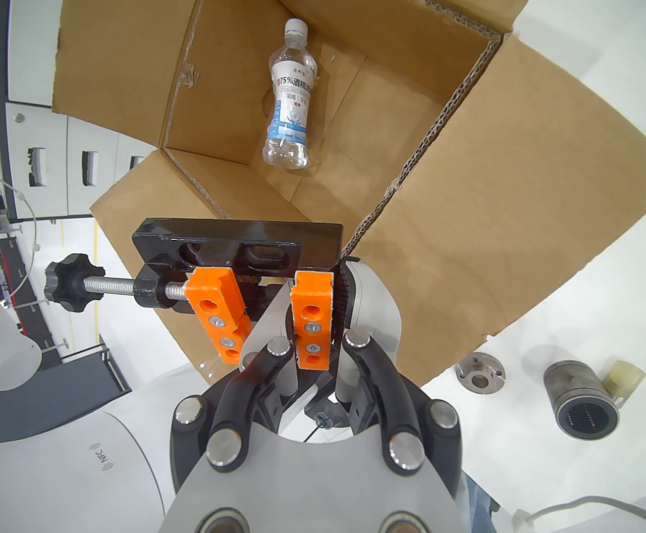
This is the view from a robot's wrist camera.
Hey, which is nearer the camera, point (544, 286) or point (82, 473)?
Answer: Point (544, 286)
distance camera point (202, 238)
Answer: 108 mm
Can you tell me whether point (579, 333) or point (293, 212) is closer to the camera?
Answer: Point (579, 333)
distance camera point (521, 137)
Answer: 128 mm
How far apart, point to point, are point (544, 286) and point (521, 137)?
Answer: 93 mm
What is the depth value of point (336, 25)?
Answer: 253 mm
